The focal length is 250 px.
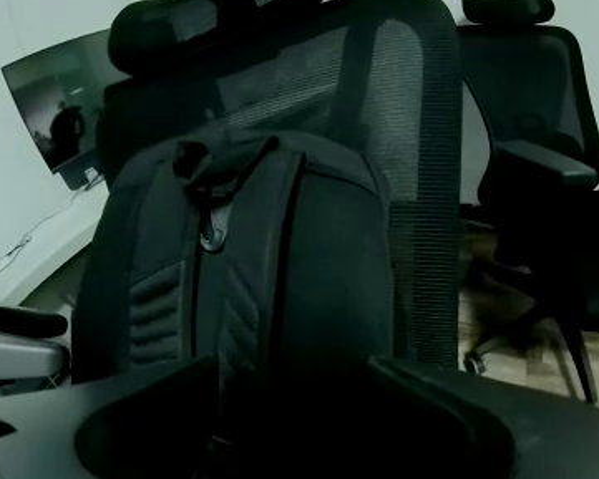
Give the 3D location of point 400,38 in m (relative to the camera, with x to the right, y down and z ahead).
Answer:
(0.117, -0.224, 0.227)

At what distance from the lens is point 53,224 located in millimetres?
487

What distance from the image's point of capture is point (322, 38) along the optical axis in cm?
25.0

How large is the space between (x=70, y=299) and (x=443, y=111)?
61.1 cm

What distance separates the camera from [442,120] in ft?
0.744

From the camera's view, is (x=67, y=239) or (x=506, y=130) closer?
(x=67, y=239)

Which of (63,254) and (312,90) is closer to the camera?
(312,90)

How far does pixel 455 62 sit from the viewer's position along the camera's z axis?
219 mm

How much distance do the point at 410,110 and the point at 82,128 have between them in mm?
982

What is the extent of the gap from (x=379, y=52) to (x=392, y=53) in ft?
0.048

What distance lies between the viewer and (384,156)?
0.239 meters

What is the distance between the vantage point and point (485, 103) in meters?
0.707

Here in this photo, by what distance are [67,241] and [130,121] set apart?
225 millimetres

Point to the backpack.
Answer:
(246,252)

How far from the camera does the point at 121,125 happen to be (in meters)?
0.330

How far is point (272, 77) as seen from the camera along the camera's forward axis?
269mm

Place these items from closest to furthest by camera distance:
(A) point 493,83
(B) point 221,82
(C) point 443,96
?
(C) point 443,96, (B) point 221,82, (A) point 493,83

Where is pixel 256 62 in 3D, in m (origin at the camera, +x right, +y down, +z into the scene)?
(-0.053, -0.228, 0.276)
